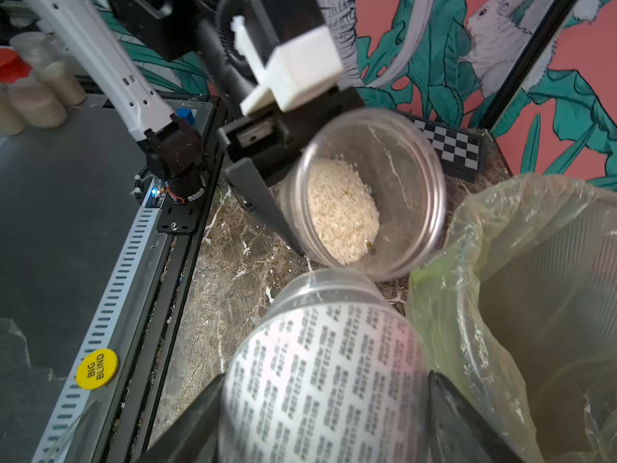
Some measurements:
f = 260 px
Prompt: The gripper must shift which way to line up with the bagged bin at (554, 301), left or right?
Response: right

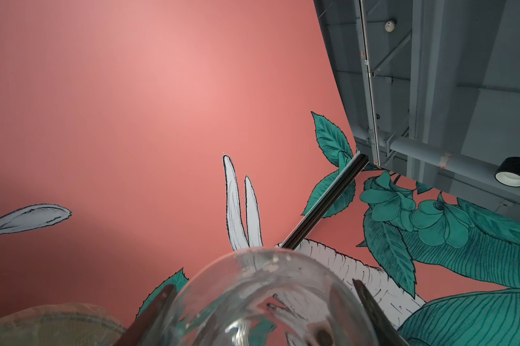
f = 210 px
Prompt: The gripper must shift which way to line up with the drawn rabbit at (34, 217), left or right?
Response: left

